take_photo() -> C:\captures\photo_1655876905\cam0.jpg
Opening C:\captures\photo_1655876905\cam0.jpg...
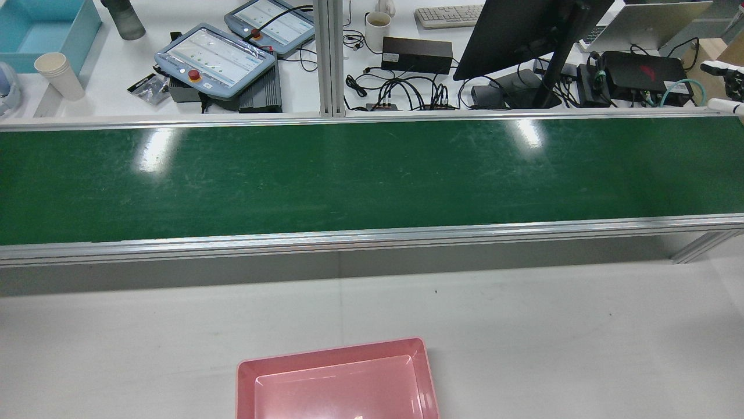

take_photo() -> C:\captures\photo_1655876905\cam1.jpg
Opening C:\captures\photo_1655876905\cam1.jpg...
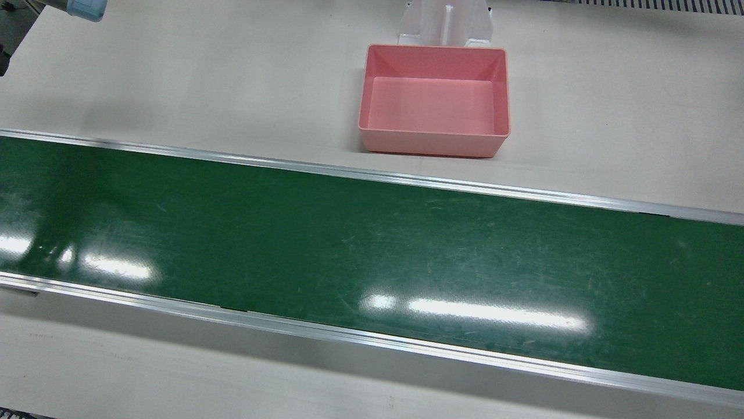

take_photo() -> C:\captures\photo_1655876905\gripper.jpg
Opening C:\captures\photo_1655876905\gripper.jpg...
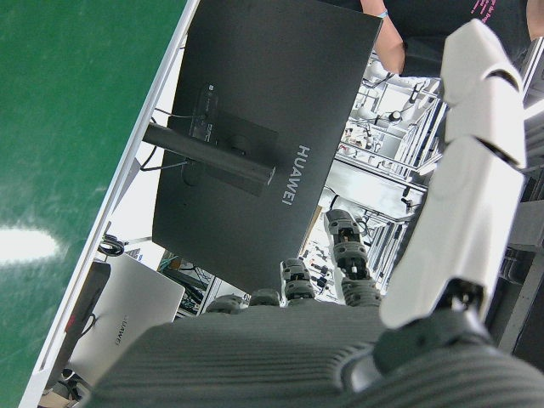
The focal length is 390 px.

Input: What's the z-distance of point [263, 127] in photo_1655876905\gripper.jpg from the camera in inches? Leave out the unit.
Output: 26.3
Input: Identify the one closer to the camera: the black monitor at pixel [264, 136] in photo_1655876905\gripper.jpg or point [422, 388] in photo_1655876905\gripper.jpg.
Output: point [422, 388] in photo_1655876905\gripper.jpg
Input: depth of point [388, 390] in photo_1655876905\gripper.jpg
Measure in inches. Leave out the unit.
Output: 2.4
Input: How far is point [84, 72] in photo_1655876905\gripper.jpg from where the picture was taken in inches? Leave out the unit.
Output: 9.5
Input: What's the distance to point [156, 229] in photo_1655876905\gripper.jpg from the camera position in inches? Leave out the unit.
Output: 32.6
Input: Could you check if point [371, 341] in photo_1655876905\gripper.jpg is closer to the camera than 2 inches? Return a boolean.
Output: False
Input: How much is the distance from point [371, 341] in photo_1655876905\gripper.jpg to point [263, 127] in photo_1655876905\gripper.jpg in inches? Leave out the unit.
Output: 24.0
